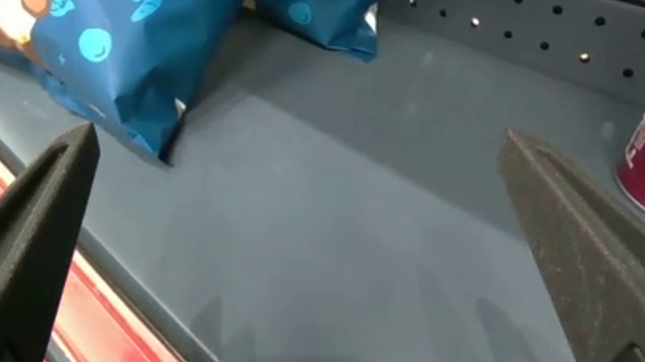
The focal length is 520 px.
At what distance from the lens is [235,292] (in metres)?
0.196

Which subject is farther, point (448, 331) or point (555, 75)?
point (555, 75)

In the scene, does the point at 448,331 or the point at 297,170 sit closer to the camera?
the point at 448,331

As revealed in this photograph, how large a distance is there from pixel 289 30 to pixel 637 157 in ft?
0.732

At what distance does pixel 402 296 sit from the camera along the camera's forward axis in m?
0.203

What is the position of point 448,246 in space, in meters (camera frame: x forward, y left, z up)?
(0.222, -0.051, -0.027)

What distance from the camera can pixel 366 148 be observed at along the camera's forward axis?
26.8 centimetres

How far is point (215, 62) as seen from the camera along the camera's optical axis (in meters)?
0.324

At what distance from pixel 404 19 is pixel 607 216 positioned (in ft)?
0.978

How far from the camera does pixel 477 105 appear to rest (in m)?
0.302

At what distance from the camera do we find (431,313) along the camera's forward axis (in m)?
0.198

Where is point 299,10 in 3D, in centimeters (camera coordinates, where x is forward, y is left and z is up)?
(34.2, 1.6, 11.4)

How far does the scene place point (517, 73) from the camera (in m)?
0.328

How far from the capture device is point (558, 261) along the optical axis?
10.4cm

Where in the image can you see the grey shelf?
[363,223]

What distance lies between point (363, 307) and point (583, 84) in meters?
0.215

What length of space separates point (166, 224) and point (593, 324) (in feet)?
0.548
